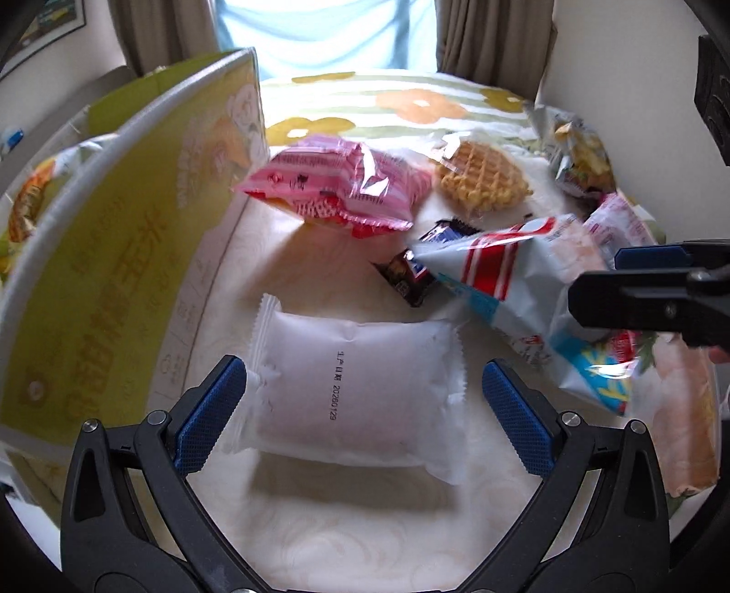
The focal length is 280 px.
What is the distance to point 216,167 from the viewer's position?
0.157m

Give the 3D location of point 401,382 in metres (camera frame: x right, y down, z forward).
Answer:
(0.015, 0.043, 0.110)

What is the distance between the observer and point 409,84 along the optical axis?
84.0cm

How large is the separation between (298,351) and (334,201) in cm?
8.9

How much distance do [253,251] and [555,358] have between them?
192 mm

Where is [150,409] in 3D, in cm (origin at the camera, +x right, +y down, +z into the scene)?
(-10.7, 6.5, 9.8)

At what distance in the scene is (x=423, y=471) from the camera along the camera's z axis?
0.359 feet

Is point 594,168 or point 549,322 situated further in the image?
point 594,168

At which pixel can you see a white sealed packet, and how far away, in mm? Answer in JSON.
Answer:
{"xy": [361, 392], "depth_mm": 107}

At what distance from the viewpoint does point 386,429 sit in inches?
4.03

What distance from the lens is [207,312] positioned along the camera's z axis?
15.9cm

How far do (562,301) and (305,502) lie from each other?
14.8 cm

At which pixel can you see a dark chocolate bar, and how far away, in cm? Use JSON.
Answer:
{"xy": [411, 273], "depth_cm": 16.1}

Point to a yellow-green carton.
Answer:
(114, 273)

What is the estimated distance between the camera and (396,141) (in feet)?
2.027

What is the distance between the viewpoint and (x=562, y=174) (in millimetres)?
201

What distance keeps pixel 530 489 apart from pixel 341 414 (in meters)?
0.111

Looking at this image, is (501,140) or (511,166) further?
(501,140)

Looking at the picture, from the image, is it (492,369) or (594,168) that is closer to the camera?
(492,369)

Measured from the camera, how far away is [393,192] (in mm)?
151
